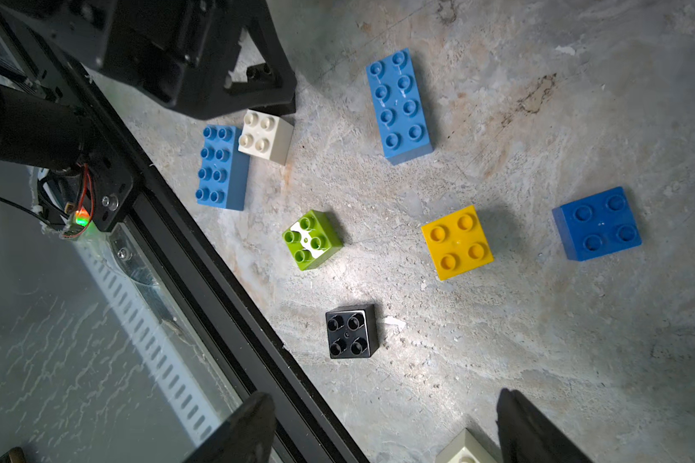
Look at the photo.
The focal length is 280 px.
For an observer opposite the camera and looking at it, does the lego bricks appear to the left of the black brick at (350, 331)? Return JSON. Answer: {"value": "yes"}
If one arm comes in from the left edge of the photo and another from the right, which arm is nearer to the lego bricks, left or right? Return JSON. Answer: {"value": "right"}
